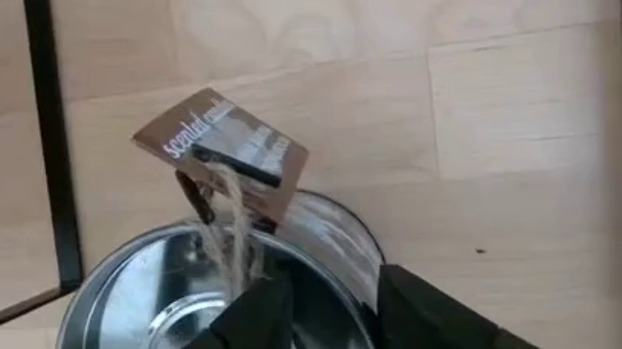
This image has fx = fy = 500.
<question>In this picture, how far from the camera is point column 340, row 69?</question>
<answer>0.135 m</answer>
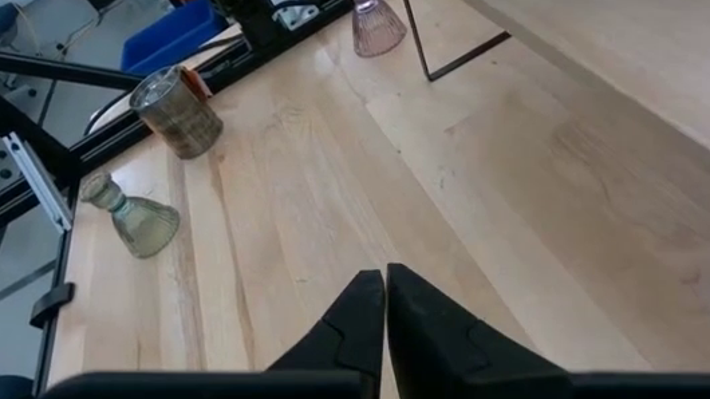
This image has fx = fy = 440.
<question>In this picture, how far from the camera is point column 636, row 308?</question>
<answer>0.267 m</answer>
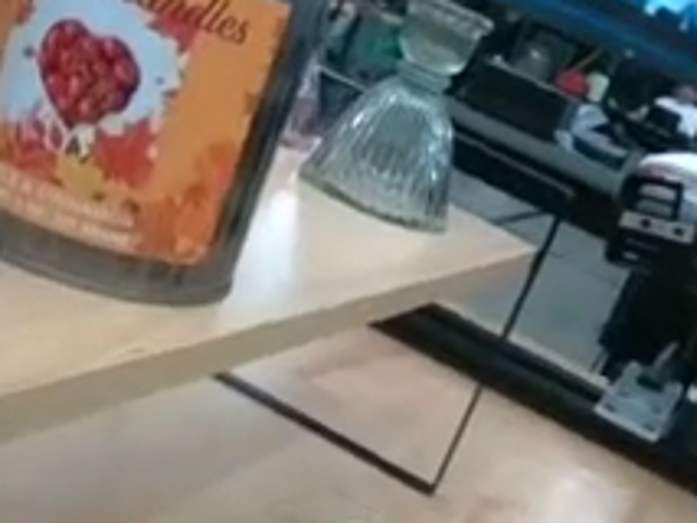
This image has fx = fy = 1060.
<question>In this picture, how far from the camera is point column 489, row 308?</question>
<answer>0.907 m</answer>
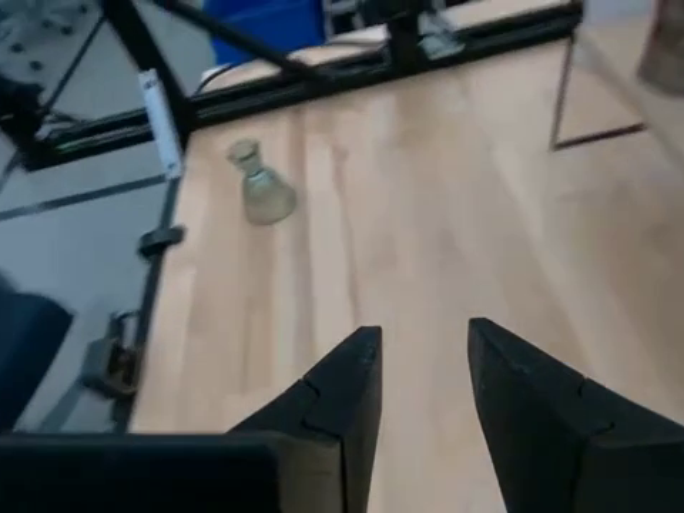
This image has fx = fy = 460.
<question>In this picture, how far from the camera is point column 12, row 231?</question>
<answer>2.295 m</answer>
